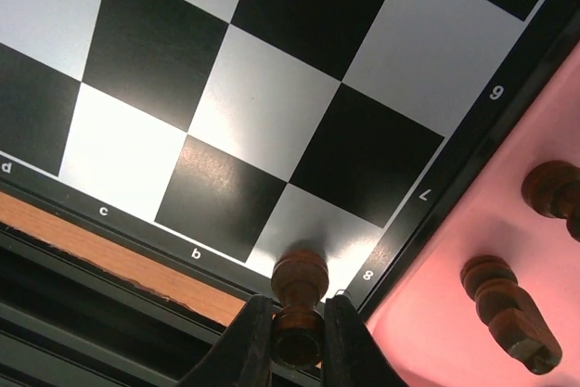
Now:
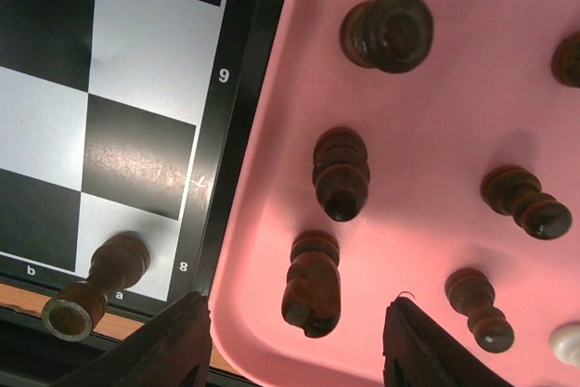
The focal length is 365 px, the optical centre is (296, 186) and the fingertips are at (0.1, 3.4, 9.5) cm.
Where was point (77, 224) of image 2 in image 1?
[268, 216]
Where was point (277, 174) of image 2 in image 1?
[478, 196]
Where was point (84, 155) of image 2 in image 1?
[309, 145]
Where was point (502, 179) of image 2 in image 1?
out of view
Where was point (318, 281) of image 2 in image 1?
[531, 315]
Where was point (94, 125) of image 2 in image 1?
[331, 118]
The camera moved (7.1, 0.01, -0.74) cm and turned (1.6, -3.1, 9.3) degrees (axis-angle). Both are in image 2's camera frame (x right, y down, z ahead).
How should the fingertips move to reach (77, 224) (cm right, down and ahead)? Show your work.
Same point in image 1: (268, 216)
Lens distortion: small
Corrected for the turn = (268, 216) rotated by (-1.6, 3.1, -9.3) degrees = (294, 229)
Parallax in x = 294 − 77 = 217 px
Pixels from centre = 294 − 296 = -2 px
Depth = (focal length × move right − pixels from centre × move ahead) / parallax = (365 × 7.1 − (-2) × (-0.74)) / 217 = (2591.5 − 1.48) / 217 = 2590.02 / 217 = 11.9 cm
Right of the camera = (x − centre x) × depth / focal length = (77 − 296) × 11.9 / 365 = -7.1 cm
Down from the camera = (y − centre y) × depth / focal length = (224 − 186) × 11.9 / 365 = 1.2 cm
From the fingertips = (right, down, depth) − fingertips = (-7.1, 1.2, 11.9) − (0.1, 3.4, 9.5) = (-7.2, -2.2, 2.4) cm
Between the fingers? no
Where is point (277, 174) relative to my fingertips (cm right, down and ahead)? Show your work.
Same point in image 1: (478, 196)
Lens distortion: small
Corrected for the turn = (478, 196) rotated by (-1.6, 3.1, -9.3) degrees = (503, 175)
Parallax in x = 503 − 277 = 226 px
Pixels from centre = 503 − 296 = 207 px
Depth = (focal length × move right − pixels from centre × move ahead) / parallax = (365 × 7.1 − 207 × (-0.74)) / 226 = (2591.5 − (-153.18)) / 226 = 2744.68 / 226 = 12.1 cm
Right of the camera = (x − centre x) × depth / focal length = (277 − 296) × 12.1 / 365 = -0.6 cm
Down from the camera = (y − centre y) × depth / focal length = (174 − 186) × 12.1 / 365 = -0.4 cm
From the fingertips = (right, down, depth) − fingertips = (-0.6, -0.4, 12.1) − (0.1, 3.4, 9.5) = (-0.7, -3.8, 2.6) cm
Between the fingers? no
